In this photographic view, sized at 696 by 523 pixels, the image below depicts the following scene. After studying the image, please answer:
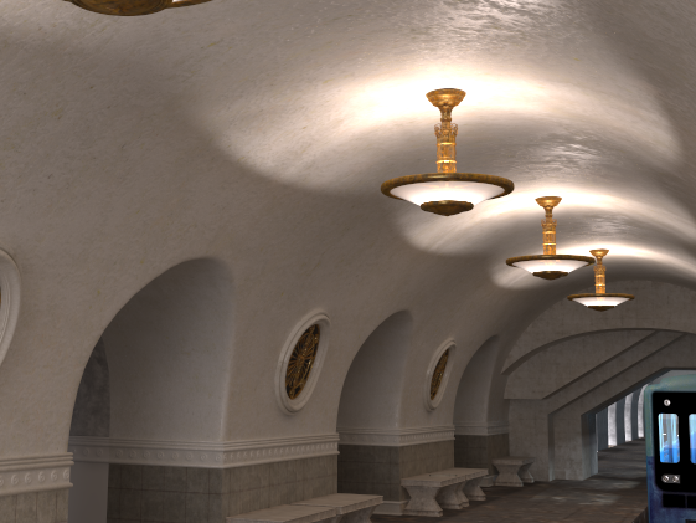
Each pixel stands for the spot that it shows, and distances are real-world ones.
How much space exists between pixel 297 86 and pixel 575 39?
2.14 meters

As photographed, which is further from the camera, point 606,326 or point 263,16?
point 606,326

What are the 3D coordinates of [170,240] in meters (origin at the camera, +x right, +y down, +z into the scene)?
(-1.42, -0.17, 8.74)

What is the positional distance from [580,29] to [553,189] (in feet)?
20.9

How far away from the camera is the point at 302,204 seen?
10.1 metres

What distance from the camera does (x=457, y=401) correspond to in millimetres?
22303

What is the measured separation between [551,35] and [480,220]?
23.4 feet

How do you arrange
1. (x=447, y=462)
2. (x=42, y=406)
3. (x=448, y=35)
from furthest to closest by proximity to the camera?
(x=447, y=462) → (x=42, y=406) → (x=448, y=35)

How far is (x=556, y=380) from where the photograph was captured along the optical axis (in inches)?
912

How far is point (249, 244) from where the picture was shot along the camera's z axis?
9.94 metres

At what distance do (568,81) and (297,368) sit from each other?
5715 millimetres

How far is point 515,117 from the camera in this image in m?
9.23

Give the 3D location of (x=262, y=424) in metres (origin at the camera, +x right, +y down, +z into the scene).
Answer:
(-0.91, 1.72, 11.71)

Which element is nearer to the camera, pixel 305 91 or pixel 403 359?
pixel 305 91

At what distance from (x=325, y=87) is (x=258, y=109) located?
52 centimetres

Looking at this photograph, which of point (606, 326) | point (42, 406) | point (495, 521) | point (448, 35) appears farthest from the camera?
point (606, 326)

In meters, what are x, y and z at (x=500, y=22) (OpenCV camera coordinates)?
(0.92, -1.44, 6.66)

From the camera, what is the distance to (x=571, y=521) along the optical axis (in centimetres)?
1607

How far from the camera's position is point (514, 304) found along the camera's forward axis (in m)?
20.0

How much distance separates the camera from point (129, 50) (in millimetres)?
6393

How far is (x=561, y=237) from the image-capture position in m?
16.1

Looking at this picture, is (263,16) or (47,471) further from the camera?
(47,471)

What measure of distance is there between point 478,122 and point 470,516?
8.50 metres
